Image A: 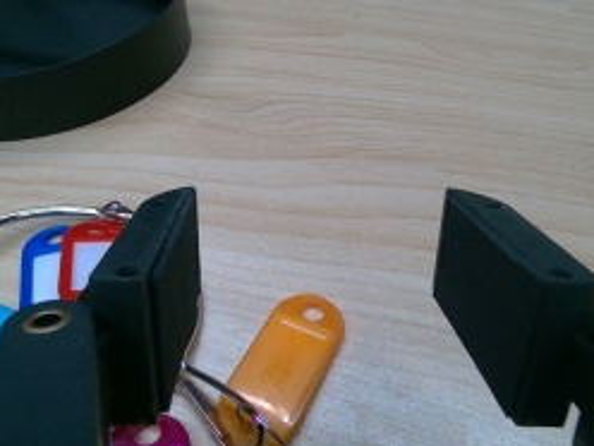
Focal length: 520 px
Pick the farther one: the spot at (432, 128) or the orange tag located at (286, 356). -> The spot at (432, 128).
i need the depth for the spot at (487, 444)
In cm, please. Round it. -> Approximately 13cm.
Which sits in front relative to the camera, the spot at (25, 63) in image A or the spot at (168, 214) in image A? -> The spot at (168, 214) in image A.
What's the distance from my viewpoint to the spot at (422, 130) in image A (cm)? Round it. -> Approximately 22cm.
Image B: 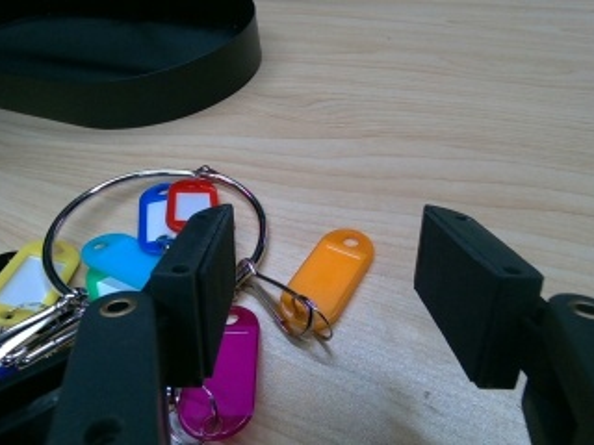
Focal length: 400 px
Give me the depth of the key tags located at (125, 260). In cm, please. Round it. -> Approximately 16cm.
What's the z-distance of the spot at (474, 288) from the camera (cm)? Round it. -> Approximately 8cm.
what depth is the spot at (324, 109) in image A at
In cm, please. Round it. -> Approximately 23cm.
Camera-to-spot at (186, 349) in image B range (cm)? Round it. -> Approximately 7cm.
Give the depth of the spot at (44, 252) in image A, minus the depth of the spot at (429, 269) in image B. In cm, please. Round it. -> 7cm.
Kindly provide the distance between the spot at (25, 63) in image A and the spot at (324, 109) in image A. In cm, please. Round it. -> Approximately 16cm.
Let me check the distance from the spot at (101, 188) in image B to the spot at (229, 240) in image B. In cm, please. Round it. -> Approximately 12cm.
